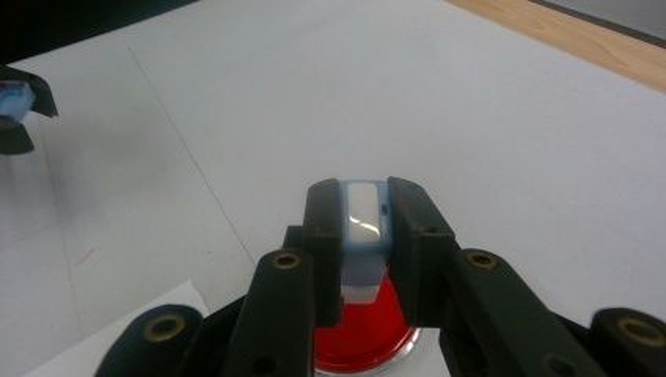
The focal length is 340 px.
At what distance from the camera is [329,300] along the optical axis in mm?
77

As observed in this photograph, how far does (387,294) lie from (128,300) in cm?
13.9

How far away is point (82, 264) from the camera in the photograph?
20.0cm

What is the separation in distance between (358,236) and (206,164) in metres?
0.183

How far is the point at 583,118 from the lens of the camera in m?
0.235

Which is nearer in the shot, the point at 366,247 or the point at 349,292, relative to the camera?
the point at 366,247

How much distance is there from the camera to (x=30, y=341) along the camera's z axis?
0.175 meters

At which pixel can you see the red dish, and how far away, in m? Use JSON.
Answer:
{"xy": [365, 338], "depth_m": 0.149}

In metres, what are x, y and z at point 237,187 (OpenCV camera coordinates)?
(-0.062, 0.000, 0.225)

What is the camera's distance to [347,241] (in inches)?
3.43

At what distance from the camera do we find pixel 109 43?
36.1cm

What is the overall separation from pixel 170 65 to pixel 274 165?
0.178 meters

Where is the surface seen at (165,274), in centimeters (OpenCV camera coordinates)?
(-9.4, 4.9, 19.1)

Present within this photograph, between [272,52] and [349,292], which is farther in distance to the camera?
[272,52]

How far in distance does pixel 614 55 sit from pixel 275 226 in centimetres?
33.6

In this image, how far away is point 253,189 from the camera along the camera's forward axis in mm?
223

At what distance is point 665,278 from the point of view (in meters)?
0.166

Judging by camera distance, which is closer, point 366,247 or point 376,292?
point 366,247
